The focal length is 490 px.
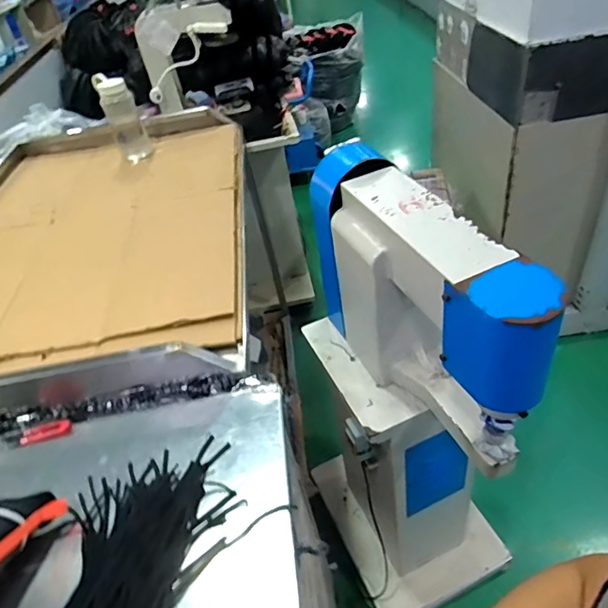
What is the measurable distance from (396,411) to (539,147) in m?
0.844

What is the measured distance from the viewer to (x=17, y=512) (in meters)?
0.537

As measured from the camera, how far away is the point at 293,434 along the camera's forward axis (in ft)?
4.711

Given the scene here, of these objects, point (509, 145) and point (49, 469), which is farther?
point (509, 145)

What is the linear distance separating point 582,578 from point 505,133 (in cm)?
112.3

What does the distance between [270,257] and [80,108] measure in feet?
2.856

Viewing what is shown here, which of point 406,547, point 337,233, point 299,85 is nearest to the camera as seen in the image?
point 337,233

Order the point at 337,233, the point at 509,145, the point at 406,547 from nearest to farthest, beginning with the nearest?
the point at 337,233 < the point at 406,547 < the point at 509,145

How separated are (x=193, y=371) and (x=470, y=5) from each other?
47.57 inches

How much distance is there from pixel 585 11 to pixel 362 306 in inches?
32.13

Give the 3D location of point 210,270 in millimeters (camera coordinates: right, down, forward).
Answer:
(-160, -57, 865)

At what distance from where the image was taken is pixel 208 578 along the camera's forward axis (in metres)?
0.517

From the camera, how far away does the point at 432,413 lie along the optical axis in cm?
76.9

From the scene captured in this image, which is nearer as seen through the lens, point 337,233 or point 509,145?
point 337,233

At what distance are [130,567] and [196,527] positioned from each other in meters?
0.075

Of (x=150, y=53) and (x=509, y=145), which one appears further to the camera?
(x=150, y=53)

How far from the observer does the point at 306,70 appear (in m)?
2.410

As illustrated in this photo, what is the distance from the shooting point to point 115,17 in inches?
83.82

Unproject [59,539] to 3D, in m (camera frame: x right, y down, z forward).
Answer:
(-0.281, 0.272, 0.576)

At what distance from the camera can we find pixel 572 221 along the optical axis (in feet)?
4.383

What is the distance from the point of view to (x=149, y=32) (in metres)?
1.424

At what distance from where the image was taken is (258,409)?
67.2cm

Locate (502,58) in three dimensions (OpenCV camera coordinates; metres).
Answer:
(0.477, -0.587, 1.185)
